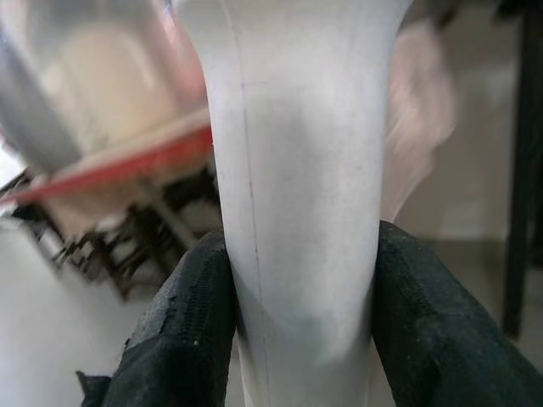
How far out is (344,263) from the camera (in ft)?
0.232

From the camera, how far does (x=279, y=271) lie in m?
0.071

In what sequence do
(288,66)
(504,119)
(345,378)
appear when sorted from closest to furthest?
(288,66), (345,378), (504,119)

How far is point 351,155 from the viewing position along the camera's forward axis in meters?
0.065

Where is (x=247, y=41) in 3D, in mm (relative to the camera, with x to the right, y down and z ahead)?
(-5, -28, 59)

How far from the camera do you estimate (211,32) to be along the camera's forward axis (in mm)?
61

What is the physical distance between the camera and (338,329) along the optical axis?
77mm

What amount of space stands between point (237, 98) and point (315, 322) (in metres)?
0.049

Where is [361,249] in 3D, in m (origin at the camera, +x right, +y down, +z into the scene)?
(0.018, 0.010, 0.072)

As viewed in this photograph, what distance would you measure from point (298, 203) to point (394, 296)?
1.18 inches

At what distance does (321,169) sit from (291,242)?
0.051 feet

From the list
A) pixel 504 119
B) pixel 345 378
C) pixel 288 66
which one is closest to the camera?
pixel 288 66

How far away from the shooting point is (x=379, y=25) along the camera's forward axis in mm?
61

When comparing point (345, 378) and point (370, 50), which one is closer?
point (370, 50)

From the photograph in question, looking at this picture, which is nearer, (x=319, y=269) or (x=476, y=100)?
(x=319, y=269)

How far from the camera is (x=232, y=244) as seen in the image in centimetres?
7.7

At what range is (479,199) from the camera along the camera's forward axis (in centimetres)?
99.4

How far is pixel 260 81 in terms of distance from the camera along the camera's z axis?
6.1 centimetres

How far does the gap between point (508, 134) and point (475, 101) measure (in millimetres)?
118

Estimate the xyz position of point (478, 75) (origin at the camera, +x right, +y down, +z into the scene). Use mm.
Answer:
(512, -322, 864)
